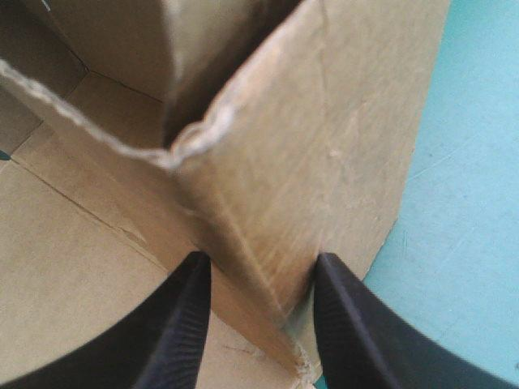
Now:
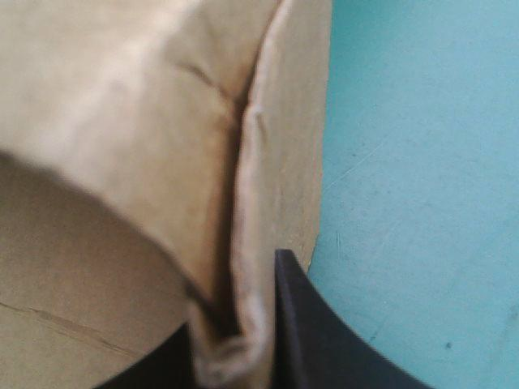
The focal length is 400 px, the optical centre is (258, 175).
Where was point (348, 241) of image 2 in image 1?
[415, 242]
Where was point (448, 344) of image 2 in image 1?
[517, 365]
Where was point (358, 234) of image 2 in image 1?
[427, 237]
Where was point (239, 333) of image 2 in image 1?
on the gripper
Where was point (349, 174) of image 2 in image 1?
[423, 174]
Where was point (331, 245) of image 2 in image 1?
[396, 245]
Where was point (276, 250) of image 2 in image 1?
moved
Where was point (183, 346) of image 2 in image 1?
on the gripper
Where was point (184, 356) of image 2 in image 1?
on the gripper
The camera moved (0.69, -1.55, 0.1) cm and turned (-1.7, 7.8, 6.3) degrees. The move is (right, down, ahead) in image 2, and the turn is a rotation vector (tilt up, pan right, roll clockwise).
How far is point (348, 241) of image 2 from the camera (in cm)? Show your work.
In image 1: (415, 242)
Lens distortion: small
Without the rotation = (415, 242) rotated by (1.7, -7.8, -6.3) degrees = (360, 213)
Disparity in y = 213 - 241 = -28 px
Pixels from centre = 213 - 175 = 38 px
Depth = (focal length × move down - pixels from centre × move ahead) / disparity = (400 × (-1.55) - 38 × 0.1) / (-28) = (-620 - 3.8) / (-28) = -623.8 / (-28) = 22.3 cm
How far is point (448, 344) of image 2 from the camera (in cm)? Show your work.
In image 1: (517, 365)
Lens distortion: small
Without the rotation = (517, 365) rotated by (1.7, -7.8, -6.3) degrees = (460, 313)
Disparity in y = 313 - 344 = -31 px
Pixels from centre = 313 - 175 = 138 px
Depth = (focal length × move down - pixels from centre × move ahead) / disparity = (400 × (-1.55) - 138 × 0.1) / (-31) = (-620 - 13.8) / (-31) = -633.8 / (-31) = 20.4 cm
